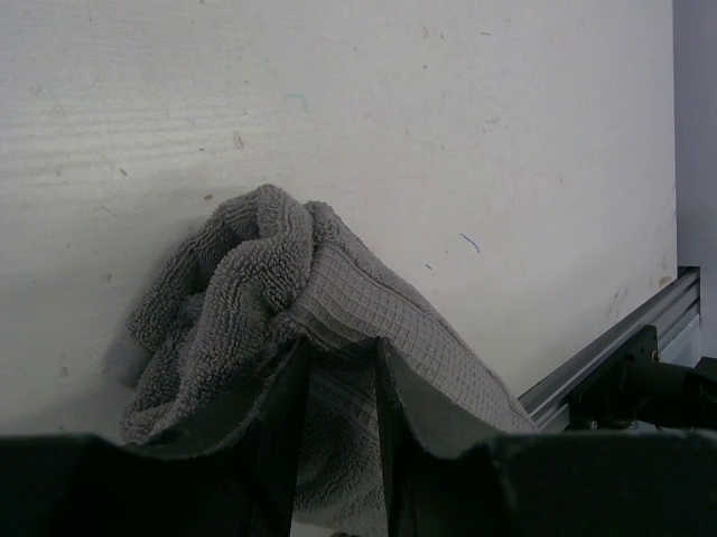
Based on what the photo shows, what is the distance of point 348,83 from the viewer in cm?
22.7

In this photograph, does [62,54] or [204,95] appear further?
[204,95]

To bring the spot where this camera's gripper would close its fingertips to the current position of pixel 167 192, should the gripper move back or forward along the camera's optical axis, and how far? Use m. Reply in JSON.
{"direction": "forward", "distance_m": 0.025}

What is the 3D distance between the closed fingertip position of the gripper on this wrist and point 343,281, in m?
0.022

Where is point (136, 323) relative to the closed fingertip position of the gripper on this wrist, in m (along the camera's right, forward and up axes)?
(-0.078, 0.015, 0.005)

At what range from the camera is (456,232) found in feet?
0.944

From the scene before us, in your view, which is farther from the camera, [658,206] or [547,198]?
[658,206]

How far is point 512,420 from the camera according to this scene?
0.630ft

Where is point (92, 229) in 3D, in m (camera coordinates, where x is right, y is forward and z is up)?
(-0.100, 0.158, 0.015)

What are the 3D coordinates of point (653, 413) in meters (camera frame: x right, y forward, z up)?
(0.273, 0.409, -0.134)

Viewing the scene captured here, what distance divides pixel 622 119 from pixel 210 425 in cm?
50.8

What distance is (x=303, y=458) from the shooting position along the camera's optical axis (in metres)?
0.143

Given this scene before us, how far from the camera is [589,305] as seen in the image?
0.421 m

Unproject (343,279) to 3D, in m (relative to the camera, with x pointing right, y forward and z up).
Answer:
(-0.007, 0.143, -0.002)

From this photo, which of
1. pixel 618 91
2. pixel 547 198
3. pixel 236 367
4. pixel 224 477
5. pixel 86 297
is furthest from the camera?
pixel 618 91

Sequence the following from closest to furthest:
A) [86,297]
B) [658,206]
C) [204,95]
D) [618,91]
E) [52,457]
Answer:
[52,457], [86,297], [204,95], [618,91], [658,206]

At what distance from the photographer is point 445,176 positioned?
278mm

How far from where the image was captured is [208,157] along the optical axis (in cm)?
18.3

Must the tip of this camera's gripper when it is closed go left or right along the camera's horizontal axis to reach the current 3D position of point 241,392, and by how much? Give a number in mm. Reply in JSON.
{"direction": "left", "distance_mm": 19}

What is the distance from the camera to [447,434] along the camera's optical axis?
0.071m

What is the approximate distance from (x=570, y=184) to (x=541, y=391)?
18.2 centimetres

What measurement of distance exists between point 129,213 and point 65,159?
0.027 meters

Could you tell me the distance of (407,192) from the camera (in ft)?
0.845

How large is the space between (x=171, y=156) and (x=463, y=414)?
0.151m

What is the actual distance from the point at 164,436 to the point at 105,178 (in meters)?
0.125

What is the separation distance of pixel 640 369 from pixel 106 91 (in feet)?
1.598

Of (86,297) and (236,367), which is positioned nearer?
(236,367)
